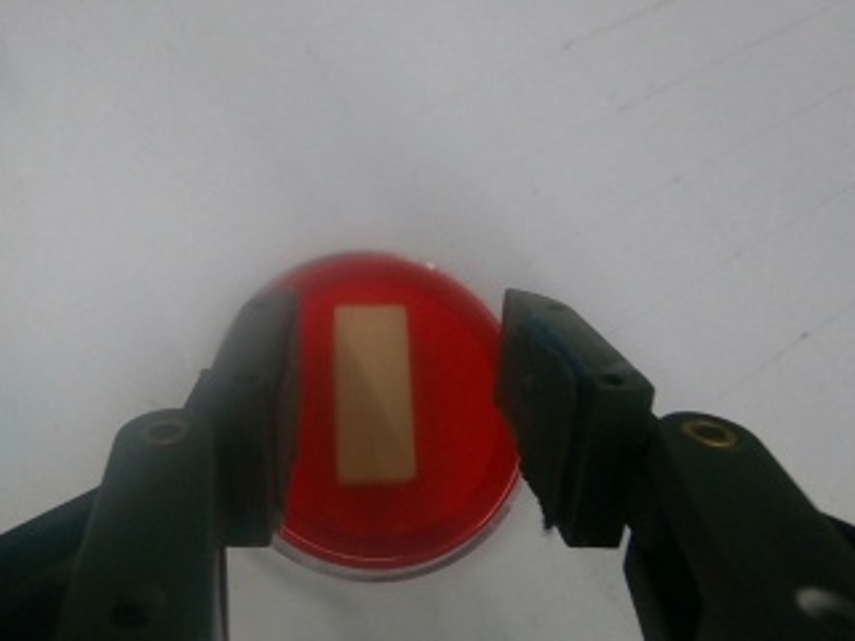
What's the small tan wooden block's width, in inches?
approx. 0.7 in

Please, the length of the small tan wooden block, in inches?
approx. 1.7 in

How far does the small tan wooden block lie from the point of view of this shot, in inches?
approx. 5.7 in

